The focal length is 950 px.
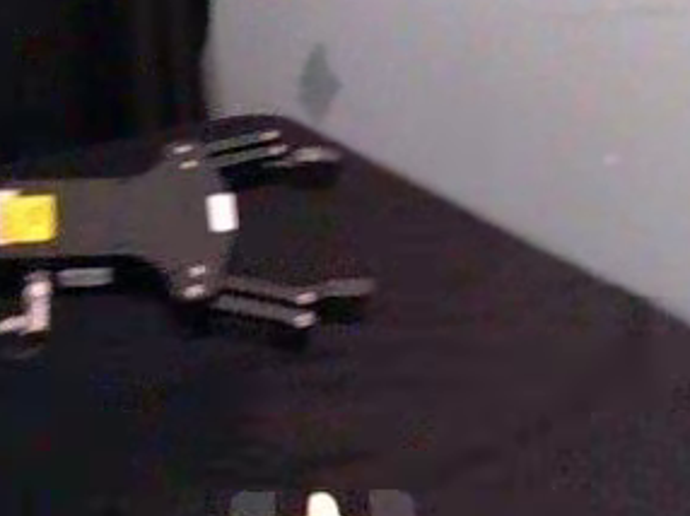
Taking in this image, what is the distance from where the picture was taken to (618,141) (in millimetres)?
572

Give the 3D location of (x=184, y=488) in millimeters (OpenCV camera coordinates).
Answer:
(-73, 105, 433)

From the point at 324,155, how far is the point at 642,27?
0.740 feet

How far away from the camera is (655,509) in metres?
0.42

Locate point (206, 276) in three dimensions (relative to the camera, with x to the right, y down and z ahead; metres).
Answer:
(-0.052, 0.007, 0.356)

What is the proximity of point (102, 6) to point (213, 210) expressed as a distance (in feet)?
2.16

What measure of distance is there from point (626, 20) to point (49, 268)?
1.168 ft

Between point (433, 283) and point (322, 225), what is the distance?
115 mm

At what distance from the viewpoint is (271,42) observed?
35.11 inches

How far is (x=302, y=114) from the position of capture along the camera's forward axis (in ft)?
2.88

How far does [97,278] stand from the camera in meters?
0.36

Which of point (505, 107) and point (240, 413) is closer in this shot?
point (240, 413)

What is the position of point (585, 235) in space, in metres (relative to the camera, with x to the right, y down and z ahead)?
(0.152, -0.015, 0.616)

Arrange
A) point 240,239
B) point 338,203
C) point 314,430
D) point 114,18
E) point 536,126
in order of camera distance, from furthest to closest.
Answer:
1. point 114,18
2. point 338,203
3. point 240,239
4. point 536,126
5. point 314,430

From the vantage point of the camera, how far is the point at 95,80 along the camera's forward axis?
98.2cm

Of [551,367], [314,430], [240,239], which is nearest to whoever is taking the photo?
[314,430]

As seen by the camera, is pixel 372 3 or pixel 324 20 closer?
pixel 372 3

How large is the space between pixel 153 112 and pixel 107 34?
0.09m

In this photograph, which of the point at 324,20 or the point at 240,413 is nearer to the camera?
the point at 240,413

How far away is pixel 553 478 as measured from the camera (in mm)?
436

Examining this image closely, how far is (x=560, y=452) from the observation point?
452mm

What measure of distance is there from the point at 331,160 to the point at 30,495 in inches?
8.06

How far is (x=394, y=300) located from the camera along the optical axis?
583mm
